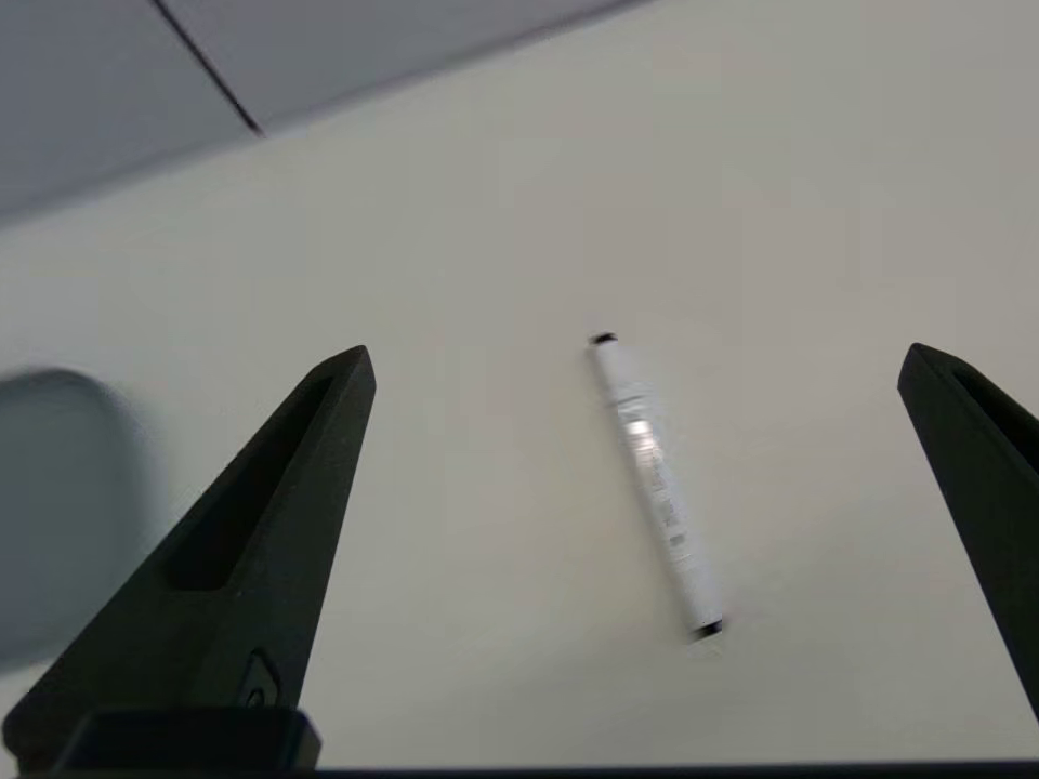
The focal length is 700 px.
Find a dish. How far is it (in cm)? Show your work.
Location: (0, 519)
Edge pixels: (24, 371), (24, 667)
Span in pixels = 667 - 371 = 296 px
Real span ≈ 14.3 cm
Distance = focal length × real span / span in pixels = 700 × 14.3 / 296 = 33.8 cm
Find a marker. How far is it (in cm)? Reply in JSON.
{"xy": [654, 484], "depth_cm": 35.1}
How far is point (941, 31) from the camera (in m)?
0.421
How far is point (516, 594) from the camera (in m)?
0.338
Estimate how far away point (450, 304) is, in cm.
37.7
